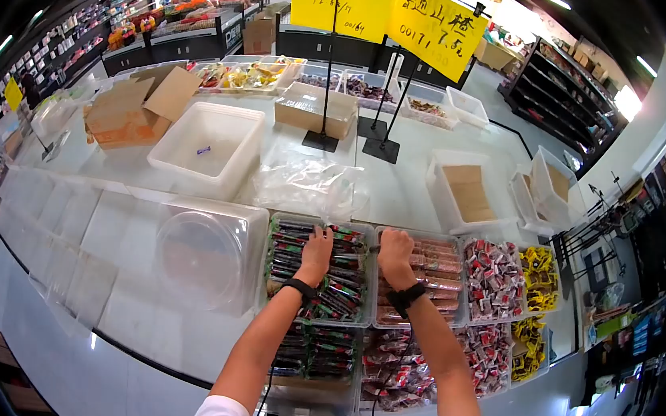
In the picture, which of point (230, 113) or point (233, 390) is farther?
point (230, 113)

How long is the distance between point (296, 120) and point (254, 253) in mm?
555

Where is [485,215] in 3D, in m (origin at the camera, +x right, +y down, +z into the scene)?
(0.602, 0.027, 0.833)

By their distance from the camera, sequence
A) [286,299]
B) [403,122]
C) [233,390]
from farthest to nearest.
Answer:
[403,122] → [286,299] → [233,390]

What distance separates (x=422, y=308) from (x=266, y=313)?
276 millimetres

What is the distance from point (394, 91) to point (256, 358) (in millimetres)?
1428

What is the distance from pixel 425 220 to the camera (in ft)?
2.624

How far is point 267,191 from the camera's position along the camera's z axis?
2.447 ft

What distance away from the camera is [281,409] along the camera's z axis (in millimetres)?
547

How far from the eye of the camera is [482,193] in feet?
2.838

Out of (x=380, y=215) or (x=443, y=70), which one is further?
(x=380, y=215)

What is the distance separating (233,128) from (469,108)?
148.8 centimetres

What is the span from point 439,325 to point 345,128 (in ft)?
2.471

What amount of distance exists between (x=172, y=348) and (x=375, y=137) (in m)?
1.097

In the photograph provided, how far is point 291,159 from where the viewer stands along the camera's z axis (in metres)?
0.815

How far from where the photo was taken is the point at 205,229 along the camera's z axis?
49.9 centimetres

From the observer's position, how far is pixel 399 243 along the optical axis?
1.634ft

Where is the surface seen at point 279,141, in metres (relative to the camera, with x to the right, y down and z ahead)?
(-0.199, -0.248, 0.882)

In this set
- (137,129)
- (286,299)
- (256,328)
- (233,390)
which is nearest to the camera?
(233,390)

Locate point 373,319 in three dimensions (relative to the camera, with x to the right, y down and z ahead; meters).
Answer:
(0.104, 0.283, 0.574)

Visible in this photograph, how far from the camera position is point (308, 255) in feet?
1.808

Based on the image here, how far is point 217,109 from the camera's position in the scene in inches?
27.19

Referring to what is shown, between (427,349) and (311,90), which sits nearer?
(427,349)
